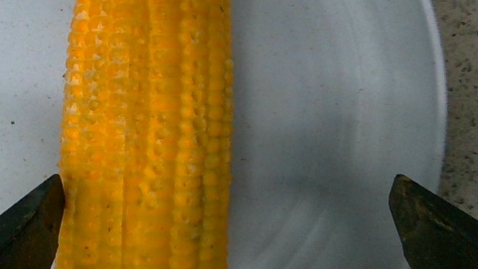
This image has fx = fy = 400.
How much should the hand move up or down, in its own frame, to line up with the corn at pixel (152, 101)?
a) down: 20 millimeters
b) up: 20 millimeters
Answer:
b
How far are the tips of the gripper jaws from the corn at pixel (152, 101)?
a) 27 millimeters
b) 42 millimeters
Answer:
a
